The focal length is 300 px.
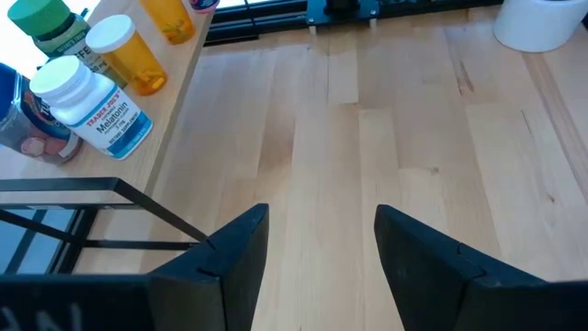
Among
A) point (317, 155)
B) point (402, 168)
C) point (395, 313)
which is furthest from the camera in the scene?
point (317, 155)

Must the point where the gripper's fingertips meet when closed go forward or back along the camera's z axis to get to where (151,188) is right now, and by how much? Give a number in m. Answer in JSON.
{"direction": "forward", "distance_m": 0.147}

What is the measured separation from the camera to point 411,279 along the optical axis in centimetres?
7.9

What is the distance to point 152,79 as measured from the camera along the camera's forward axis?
30.4 cm

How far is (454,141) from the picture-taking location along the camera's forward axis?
379mm

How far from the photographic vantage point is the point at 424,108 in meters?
0.411

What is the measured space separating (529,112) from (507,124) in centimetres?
3.5

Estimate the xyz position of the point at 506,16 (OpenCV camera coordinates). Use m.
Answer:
(0.299, -0.216, 0.418)

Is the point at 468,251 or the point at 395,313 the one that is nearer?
the point at 468,251

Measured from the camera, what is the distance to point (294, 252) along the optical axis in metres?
0.347

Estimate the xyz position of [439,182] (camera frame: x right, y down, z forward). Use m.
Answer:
(0.172, 0.018, 0.356)

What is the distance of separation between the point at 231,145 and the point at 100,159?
0.190 metres

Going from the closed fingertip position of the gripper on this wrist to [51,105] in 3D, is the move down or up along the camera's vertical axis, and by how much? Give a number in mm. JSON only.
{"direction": "up", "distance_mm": 65}

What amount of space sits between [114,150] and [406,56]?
421 millimetres

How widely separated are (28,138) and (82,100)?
0.250 ft

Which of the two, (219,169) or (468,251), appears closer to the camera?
(468,251)

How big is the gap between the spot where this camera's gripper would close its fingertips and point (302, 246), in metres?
0.250

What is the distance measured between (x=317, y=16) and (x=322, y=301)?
44.6 cm

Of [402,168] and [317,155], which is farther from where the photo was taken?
[317,155]

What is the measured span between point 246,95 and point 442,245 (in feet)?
1.490

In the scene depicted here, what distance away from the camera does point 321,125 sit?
0.430 m

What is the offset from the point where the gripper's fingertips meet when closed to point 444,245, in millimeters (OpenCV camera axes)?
(26, 0, -37)

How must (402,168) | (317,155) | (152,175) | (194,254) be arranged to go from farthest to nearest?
1. (317,155)
2. (402,168)
3. (152,175)
4. (194,254)

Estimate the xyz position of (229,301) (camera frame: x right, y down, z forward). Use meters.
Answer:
(-0.015, 0.029, 0.065)

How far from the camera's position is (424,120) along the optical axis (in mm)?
402

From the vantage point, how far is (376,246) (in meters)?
0.333

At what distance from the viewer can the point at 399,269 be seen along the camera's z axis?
0.280 feet
